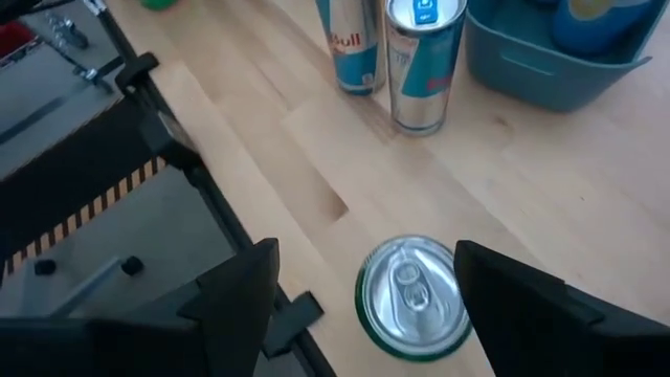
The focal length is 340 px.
Query: How long would a straight line from the spot at pixel <166, 222> to the spot at pixel <62, 103> be, in m? Digits only.
Result: 0.87
Query: How far away from the viewer does the spot at pixel <287, 324> sit, in m? Digits only.
Result: 0.28
Query: Can you tell how far the spot at pixel <275, 189> is from the camera, in m? Digits only.
Result: 0.34
Query: Please estimate how far the spot at pixel <63, 25> lies from the spot at pixel <310, 129>. (in m) Digits only.
Result: 1.83
Query: How far back from the lens is the spot at pixel <310, 129>, in m? Digits only.
Result: 0.36
Query: Which lies at the greater depth: the spot at pixel <62, 103> or the spot at pixel <166, 222>?
Result: spot at pixel <62, 103>
